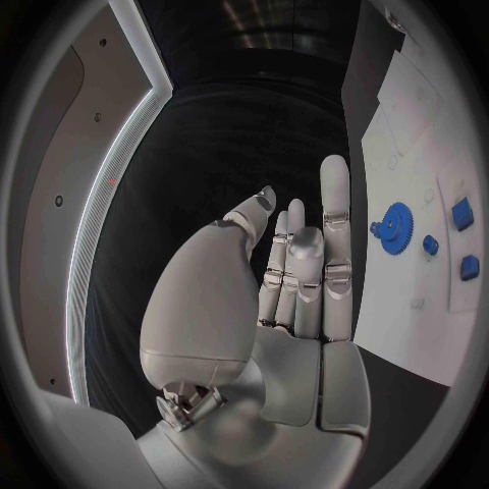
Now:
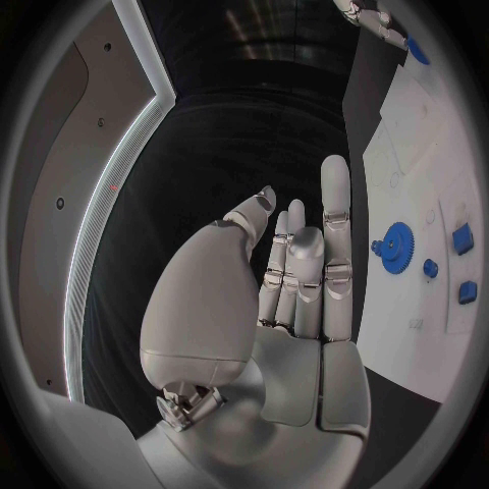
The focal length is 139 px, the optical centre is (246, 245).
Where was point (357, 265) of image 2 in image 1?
[356, 250]
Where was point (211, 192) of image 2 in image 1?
[210, 182]
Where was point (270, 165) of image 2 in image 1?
[269, 155]
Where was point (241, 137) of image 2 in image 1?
[240, 127]
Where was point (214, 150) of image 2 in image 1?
[212, 141]
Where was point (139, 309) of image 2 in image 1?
[139, 302]
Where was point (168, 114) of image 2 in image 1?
[165, 106]
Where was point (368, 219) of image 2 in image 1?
[367, 203]
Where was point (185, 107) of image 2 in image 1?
[183, 98]
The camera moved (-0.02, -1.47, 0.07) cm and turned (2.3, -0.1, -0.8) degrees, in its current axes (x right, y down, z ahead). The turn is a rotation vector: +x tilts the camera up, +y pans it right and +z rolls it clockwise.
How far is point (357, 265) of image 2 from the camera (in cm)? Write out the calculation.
In image 1: (356, 250)
Lens distortion: too large to triangulate
Depth by eye ≈ 26.7 cm
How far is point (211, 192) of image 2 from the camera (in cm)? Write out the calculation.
In image 1: (210, 182)
Lens distortion: too large to triangulate
Depth by eye ≈ 69.1 cm
